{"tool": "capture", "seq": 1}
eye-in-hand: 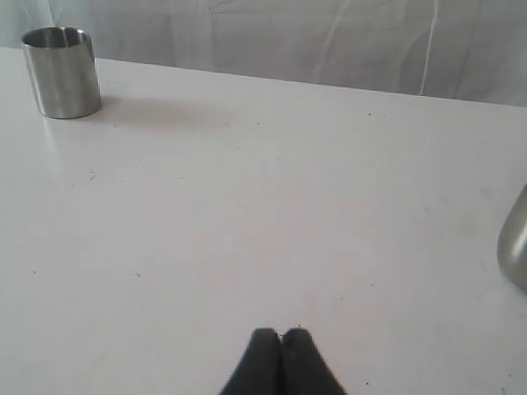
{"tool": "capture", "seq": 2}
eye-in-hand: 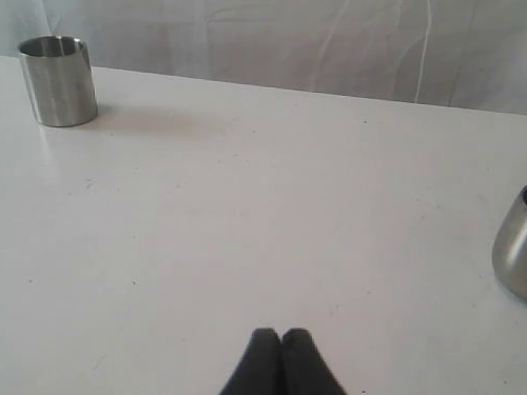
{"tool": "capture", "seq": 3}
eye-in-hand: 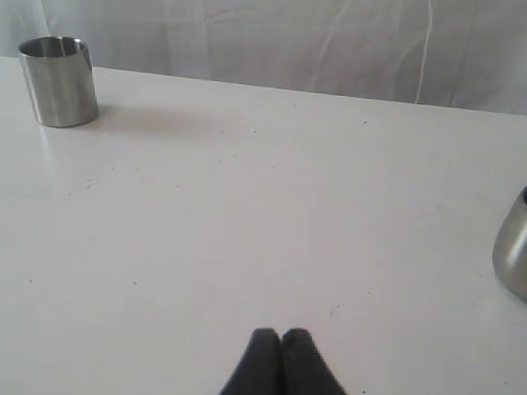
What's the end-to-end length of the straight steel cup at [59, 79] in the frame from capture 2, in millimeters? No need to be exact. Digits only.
110

